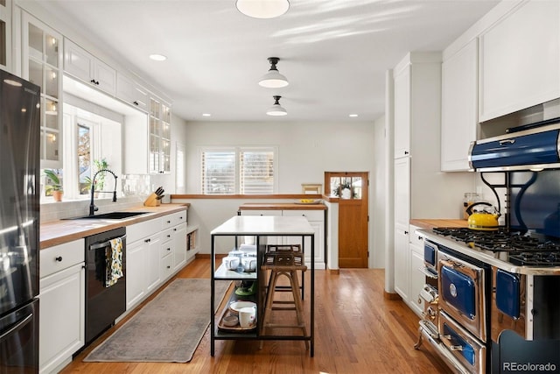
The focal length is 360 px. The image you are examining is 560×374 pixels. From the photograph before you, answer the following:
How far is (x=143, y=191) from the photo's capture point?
16.6 feet

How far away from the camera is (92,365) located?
239 centimetres

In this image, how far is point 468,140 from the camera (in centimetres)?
285

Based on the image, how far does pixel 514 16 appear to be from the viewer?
2338mm

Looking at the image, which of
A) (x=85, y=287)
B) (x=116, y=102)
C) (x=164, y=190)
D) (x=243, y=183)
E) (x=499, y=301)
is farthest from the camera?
(x=243, y=183)

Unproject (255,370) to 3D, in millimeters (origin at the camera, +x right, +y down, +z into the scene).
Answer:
(-164, 1206, 2352)

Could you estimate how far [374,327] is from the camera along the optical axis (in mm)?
3049

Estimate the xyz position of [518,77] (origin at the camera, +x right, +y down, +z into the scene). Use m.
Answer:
(1.53, -0.70, 2.29)

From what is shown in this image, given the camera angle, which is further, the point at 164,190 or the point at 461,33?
the point at 164,190

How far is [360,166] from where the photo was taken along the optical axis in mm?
6965

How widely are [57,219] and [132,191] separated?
1.56m

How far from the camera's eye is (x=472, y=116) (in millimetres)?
2793

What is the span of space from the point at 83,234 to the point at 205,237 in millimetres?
3542

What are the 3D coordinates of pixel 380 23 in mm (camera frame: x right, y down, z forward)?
(767, -1252, 2730)

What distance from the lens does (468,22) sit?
2734 millimetres

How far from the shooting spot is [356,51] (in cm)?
331

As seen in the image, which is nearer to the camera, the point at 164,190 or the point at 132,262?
the point at 132,262

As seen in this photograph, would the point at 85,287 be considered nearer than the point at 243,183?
Yes

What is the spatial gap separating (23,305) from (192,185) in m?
5.39

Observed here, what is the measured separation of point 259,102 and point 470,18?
326 cm

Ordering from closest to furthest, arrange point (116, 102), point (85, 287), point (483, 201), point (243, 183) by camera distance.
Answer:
point (85, 287) < point (483, 201) < point (116, 102) < point (243, 183)

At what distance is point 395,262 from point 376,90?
230cm

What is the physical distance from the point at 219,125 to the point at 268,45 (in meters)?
4.05
